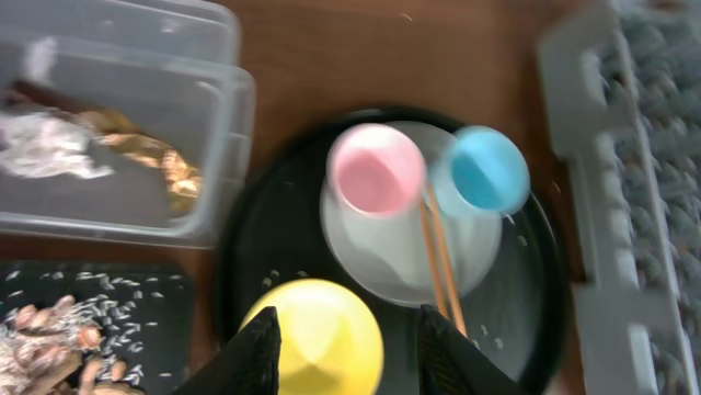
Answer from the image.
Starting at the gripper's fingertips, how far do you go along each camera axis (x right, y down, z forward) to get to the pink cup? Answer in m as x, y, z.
[0.023, -0.058, 0.219]
